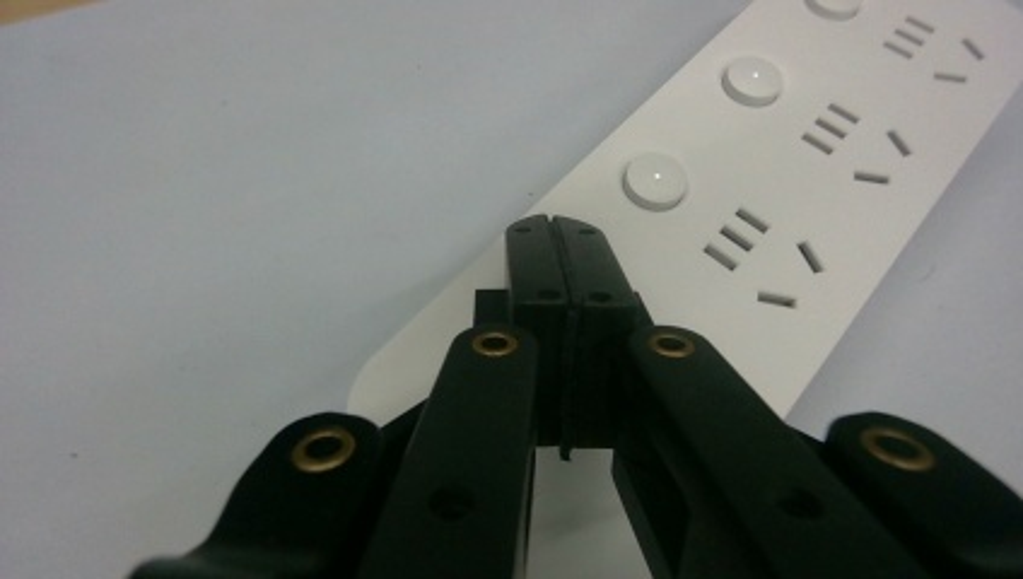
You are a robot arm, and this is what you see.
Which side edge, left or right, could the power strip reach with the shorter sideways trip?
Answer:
right
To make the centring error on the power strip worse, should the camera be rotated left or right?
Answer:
left
